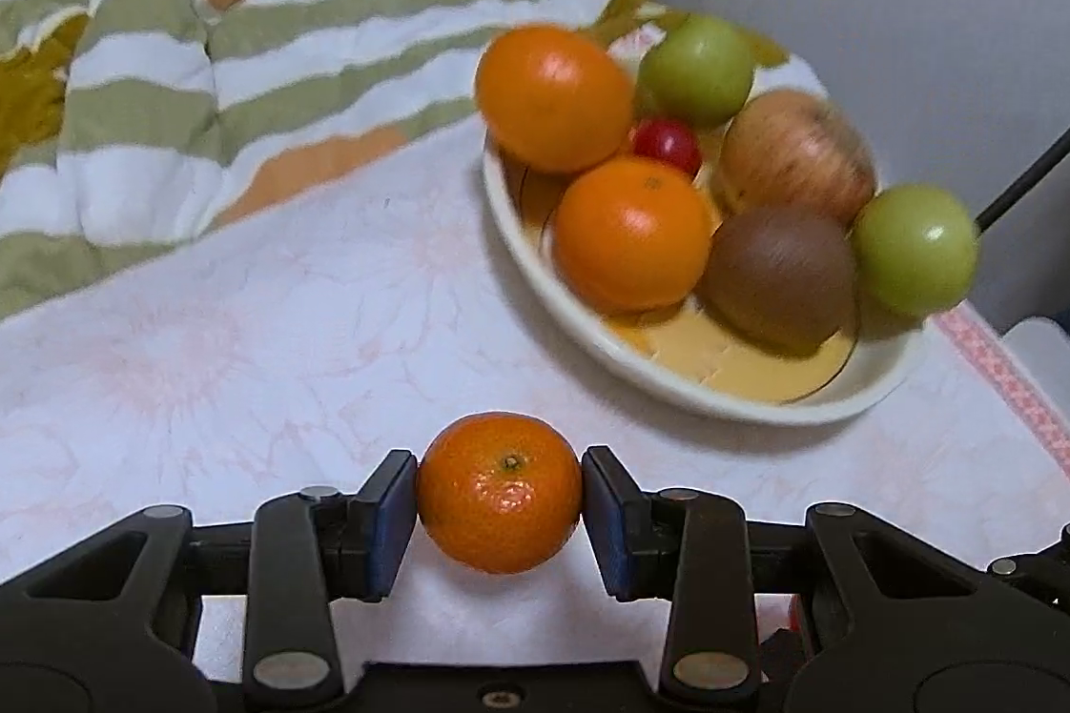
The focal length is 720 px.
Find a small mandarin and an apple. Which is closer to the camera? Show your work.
Small mandarin: at (500, 492), depth ≈ 13.8 cm
Apple: at (798, 156), depth ≈ 26.5 cm
Depths: 13.8 < 26.5
Closer to the camera: small mandarin
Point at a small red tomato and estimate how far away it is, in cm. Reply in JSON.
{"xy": [667, 144], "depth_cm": 30.1}
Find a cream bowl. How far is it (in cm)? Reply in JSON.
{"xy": [693, 395], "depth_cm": 21.6}
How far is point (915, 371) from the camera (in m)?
0.294
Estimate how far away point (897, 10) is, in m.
0.688
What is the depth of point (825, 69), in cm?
80.3
